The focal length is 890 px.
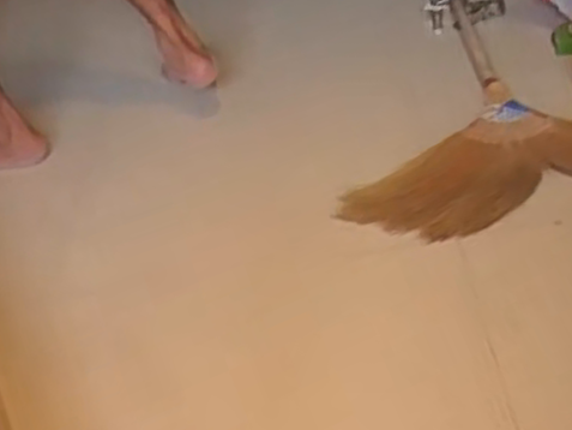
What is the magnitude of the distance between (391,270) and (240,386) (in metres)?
0.26

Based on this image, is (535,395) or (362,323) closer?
(535,395)

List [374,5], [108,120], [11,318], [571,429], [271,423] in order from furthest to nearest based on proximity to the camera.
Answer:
[374,5]
[108,120]
[11,318]
[271,423]
[571,429]

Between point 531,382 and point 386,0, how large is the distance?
1.15 meters

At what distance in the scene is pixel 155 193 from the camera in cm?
155.2

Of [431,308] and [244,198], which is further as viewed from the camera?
[244,198]

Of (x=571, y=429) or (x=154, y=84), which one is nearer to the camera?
(x=571, y=429)

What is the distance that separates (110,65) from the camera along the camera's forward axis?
176.3cm

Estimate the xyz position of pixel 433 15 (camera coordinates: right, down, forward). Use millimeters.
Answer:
(308, -418, 1847)

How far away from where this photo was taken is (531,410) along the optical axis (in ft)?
3.43

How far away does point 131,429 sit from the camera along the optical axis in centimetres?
120.6

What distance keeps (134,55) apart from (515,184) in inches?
31.59

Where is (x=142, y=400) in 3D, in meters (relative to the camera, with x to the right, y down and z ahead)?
(-0.188, 0.246, 1.229)

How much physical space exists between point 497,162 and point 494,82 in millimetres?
205

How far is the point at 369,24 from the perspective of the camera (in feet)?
6.39

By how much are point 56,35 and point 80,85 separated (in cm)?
15.0

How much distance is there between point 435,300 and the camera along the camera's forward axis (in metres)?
1.21

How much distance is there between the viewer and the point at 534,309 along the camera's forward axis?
116.6 centimetres

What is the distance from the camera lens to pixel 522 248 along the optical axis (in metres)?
1.26

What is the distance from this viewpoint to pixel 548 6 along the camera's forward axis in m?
1.69

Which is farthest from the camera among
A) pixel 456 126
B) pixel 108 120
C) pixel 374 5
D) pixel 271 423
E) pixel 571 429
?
pixel 374 5

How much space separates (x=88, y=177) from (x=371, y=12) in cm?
74.7

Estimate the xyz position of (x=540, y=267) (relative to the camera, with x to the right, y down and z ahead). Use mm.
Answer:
(357, 74, 1226)
